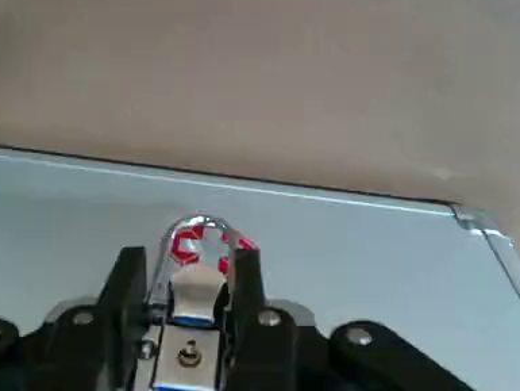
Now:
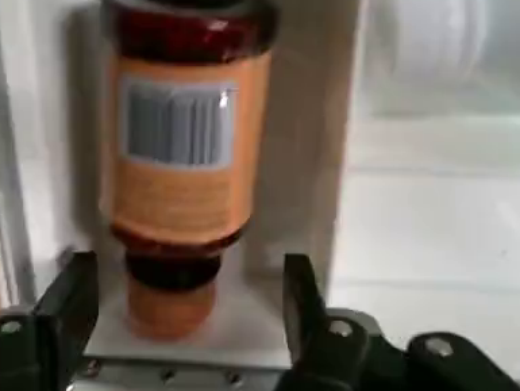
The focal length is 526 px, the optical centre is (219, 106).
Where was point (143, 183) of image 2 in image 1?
out of view
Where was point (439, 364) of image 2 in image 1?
on the gripper
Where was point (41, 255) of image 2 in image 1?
out of view
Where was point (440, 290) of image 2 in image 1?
out of view
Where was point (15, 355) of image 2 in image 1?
on the gripper
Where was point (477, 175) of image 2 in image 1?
out of view
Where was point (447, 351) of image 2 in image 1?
on the gripper
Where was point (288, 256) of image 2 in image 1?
on the gripper
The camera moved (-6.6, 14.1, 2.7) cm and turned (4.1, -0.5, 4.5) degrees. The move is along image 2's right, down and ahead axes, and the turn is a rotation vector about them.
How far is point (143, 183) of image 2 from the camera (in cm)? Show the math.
Same point in image 1: out of view, so can't triangulate
Depth by eye ≈ 13.5 cm
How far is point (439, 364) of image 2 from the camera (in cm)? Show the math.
Same point in image 1: it moves with the camera, so can't triangulate
Depth by eye ≈ 9.3 cm
